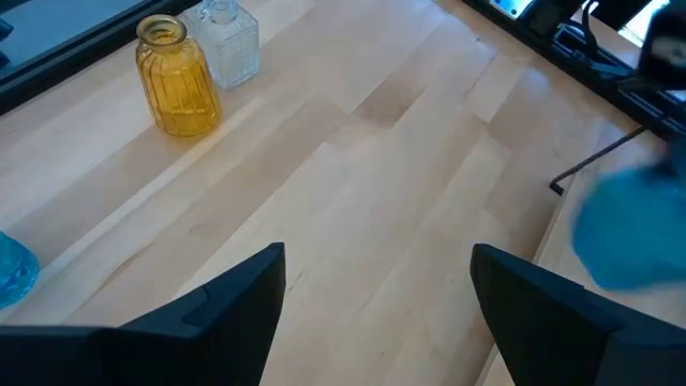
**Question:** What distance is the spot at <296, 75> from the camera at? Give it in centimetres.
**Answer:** approx. 42.3 centimetres

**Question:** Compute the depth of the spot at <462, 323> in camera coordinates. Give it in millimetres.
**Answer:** approx. 343 millimetres

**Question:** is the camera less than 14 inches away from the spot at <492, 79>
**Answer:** no

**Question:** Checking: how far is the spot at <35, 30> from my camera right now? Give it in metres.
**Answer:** approx. 0.358 metres

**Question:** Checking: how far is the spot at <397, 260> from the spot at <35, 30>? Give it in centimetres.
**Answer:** approx. 44.4 centimetres

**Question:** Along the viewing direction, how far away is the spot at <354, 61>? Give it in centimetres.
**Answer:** approx. 45.2 centimetres

